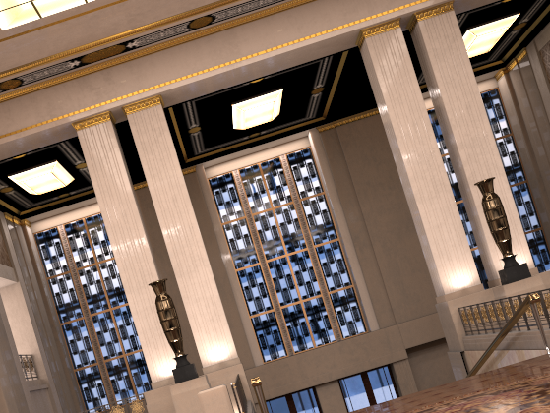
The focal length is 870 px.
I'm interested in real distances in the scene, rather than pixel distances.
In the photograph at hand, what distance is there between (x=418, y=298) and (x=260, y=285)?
424cm

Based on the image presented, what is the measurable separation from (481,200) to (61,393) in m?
11.5

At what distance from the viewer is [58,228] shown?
78.6 feet

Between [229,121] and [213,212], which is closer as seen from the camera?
[229,121]

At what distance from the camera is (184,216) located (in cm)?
1672

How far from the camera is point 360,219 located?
77.6 ft

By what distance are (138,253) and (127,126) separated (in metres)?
3.10

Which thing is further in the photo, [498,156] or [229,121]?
[229,121]

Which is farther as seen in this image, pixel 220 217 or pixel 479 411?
pixel 220 217

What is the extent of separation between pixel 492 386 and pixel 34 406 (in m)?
12.6

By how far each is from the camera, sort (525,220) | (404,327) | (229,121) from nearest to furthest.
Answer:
1. (229,121)
2. (404,327)
3. (525,220)

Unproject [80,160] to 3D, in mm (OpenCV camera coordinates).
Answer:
(-4513, -1068, 20177)

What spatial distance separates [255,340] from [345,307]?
8.87ft

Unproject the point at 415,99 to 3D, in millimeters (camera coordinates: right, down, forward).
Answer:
(2623, -1959, 17223)

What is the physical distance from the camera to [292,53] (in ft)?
56.9

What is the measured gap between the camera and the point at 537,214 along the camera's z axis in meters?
24.5

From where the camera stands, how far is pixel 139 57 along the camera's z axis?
17.0m

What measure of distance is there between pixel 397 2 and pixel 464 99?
2224mm

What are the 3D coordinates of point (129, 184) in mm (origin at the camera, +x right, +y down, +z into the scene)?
(-2804, -430, 16793)

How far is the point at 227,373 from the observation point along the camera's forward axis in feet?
52.4

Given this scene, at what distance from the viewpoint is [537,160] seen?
2393 cm

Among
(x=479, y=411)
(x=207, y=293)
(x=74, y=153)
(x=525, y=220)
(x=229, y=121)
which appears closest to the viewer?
(x=479, y=411)

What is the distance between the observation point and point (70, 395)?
2243 centimetres
